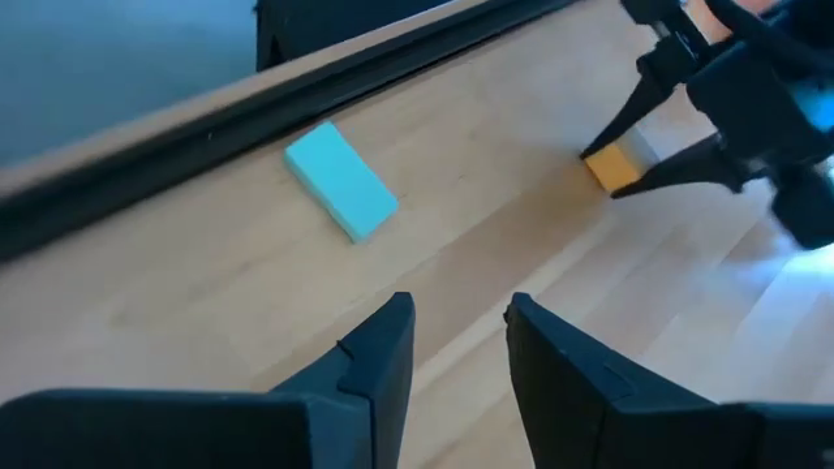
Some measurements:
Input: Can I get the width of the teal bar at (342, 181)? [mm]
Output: Somewhere near 31 millimetres.
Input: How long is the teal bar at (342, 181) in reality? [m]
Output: 0.061 metres.
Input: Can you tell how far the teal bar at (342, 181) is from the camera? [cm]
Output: Somewhere near 22.5 centimetres.
